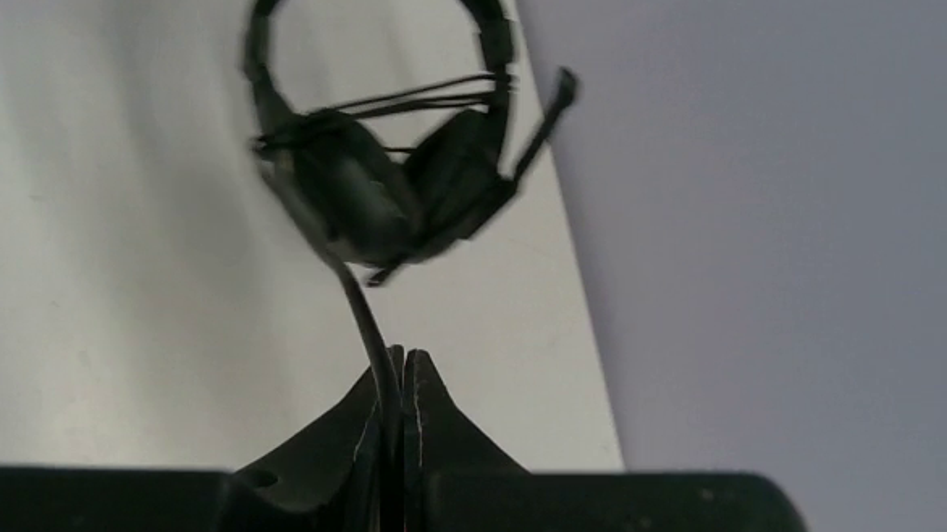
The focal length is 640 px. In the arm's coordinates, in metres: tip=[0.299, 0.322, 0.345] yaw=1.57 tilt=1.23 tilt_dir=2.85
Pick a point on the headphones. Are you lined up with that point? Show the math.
Headphones: at (385, 215)
Going straight down, the gripper lands at: (93, 410)
Offset right in the picture ≈ 0.087 m
Offset up in the picture ≈ 0.095 m
Picture right, in the arm's axes = (cos(yaw), sin(yaw)) = (cos(1.57), sin(1.57)) = (0.001, 1.000)
Picture up, in the arm's axes = (-sin(yaw), cos(yaw)) = (-1.000, 0.001)
Move = offset right × picture right + offset up × picture up = 0.087 × (0.001, 1.000) + 0.095 × (-1.000, 0.001) = (-0.095, 0.087) m
Goal = tip + move = (0.299, 0.322) + (-0.095, 0.087) = (0.204, 0.409) m
Distance to move = √((-0.095)² + 0.087²) = 0.129 m
Lined up (within 0.02 m)? 0.129 ≥ 0.02, so no
